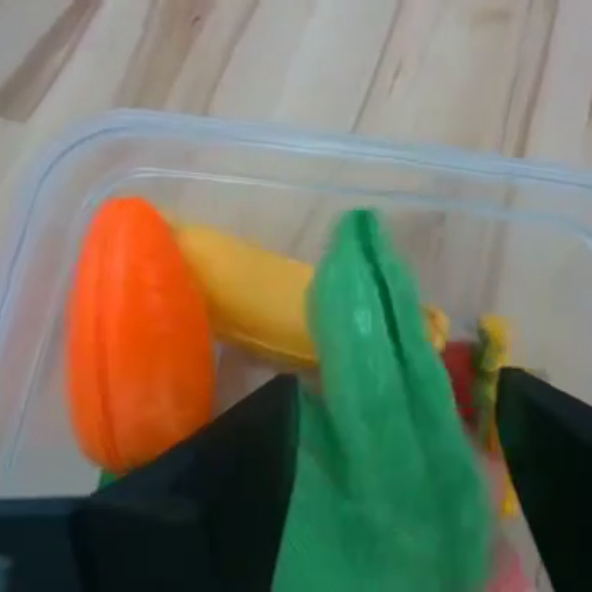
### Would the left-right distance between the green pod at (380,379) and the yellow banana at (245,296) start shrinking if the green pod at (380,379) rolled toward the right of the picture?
no

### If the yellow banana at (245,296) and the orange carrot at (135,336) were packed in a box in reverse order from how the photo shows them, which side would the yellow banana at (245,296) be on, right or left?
left

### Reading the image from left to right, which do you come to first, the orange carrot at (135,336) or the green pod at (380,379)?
the orange carrot

